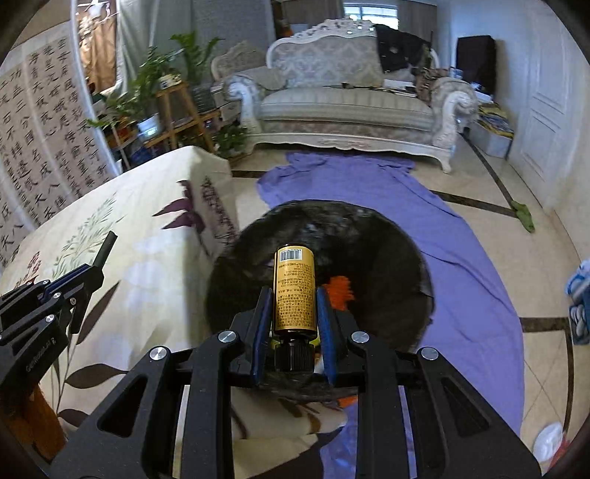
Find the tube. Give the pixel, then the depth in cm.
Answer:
(105,248), 13.7 cm

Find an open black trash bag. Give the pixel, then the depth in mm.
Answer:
(368, 239), 319 mm

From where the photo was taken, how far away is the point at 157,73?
966 millimetres

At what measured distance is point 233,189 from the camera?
22.85 inches

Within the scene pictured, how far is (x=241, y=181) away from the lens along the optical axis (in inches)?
59.30

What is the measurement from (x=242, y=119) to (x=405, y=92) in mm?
1268

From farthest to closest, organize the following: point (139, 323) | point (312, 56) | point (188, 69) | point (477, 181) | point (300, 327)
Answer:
point (312, 56) → point (477, 181) → point (188, 69) → point (139, 323) → point (300, 327)

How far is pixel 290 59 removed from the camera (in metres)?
1.666

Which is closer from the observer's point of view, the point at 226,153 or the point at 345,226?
the point at 345,226

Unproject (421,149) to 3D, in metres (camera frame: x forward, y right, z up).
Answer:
(1.342, 0.889, 0.634)

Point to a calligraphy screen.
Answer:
[38,146]

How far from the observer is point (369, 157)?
4.985ft

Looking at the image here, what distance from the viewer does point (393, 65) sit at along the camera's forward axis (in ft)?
4.613

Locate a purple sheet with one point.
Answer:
(461, 228)

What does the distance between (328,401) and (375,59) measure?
2.229 metres

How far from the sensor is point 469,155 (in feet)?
5.203

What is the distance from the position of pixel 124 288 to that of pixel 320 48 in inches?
90.24

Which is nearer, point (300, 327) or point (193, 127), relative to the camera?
point (300, 327)

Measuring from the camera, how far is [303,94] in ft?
4.568

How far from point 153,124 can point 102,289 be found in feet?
4.462

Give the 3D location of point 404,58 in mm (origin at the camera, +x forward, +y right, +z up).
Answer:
(1316, 929, 1535)

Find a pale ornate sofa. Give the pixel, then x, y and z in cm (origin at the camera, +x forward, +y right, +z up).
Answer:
(346,106), at (130.2, 34.0, 87.8)

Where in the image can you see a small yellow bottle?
(294, 288)
